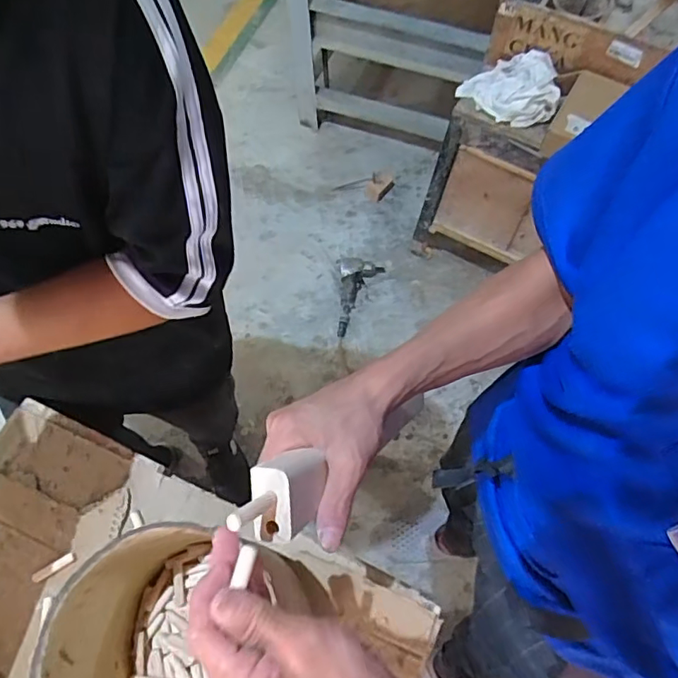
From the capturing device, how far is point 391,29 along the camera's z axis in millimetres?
1462

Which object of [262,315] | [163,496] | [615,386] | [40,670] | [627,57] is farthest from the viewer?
[262,315]

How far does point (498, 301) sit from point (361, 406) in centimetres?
15.5

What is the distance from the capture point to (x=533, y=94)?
1.141 meters

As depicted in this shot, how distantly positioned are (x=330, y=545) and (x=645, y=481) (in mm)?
203

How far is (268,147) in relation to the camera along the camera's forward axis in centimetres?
185.1

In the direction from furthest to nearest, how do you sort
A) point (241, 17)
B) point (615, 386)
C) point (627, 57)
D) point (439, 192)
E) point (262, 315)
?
1. point (241, 17)
2. point (262, 315)
3. point (439, 192)
4. point (627, 57)
5. point (615, 386)

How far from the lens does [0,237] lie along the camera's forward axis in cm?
44.4

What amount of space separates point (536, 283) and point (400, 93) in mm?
1678

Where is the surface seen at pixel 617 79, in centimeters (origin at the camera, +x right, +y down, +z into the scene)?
(55.8, -52.0, 109.0)

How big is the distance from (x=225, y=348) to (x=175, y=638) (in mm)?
364

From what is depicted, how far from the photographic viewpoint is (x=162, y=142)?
40.4cm

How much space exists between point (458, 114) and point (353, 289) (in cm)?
58.4

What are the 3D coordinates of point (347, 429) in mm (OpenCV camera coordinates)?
(6, 67, 402)

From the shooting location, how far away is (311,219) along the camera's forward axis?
1752 mm

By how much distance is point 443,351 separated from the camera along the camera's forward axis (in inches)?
17.61

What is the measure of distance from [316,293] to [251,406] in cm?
39.7

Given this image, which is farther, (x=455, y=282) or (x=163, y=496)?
(x=455, y=282)

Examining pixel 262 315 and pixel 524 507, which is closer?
pixel 524 507

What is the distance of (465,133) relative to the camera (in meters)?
1.244

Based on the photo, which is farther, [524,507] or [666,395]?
[524,507]

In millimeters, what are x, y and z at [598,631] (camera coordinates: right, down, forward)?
(205, 232, 431)

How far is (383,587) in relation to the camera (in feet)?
2.053
